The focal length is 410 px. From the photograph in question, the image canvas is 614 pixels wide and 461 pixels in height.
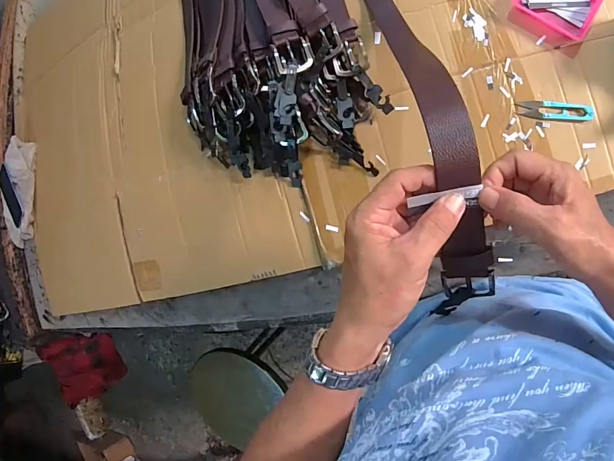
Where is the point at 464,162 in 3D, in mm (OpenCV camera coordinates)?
(109, -47, 270)

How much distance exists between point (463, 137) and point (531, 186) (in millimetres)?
68

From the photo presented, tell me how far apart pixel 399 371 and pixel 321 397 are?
0.303ft

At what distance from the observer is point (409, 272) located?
26.9 cm

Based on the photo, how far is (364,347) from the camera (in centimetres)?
29.1

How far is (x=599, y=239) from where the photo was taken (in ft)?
0.75

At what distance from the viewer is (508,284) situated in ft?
1.50

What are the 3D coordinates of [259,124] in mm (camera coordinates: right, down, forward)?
(-66, -136, 530)

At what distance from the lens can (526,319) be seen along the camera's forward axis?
332 mm

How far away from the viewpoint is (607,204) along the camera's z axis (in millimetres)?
425

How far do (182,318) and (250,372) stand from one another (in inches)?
10.10

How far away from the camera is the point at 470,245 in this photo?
29.9 centimetres

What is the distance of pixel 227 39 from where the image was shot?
535 mm

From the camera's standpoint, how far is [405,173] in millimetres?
283

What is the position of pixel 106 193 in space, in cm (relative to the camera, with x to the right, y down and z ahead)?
(-40.2, -5.8, 74.6)
